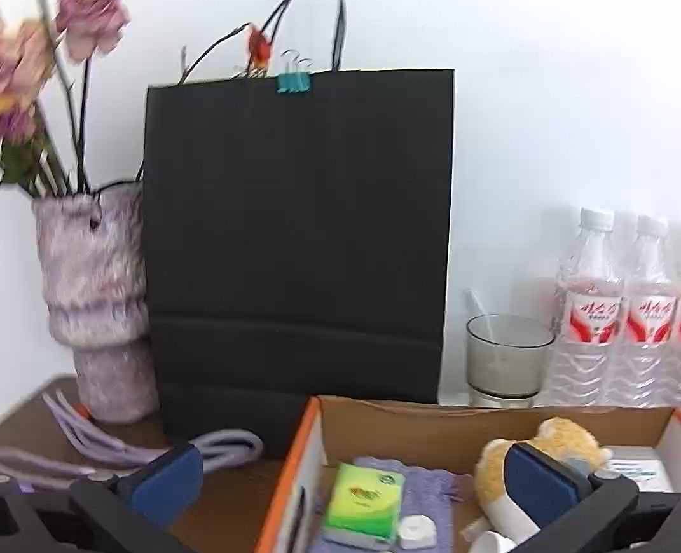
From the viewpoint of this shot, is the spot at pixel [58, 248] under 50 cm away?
yes
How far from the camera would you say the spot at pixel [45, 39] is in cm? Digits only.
27.4
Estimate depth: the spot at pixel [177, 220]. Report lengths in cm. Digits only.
36.7
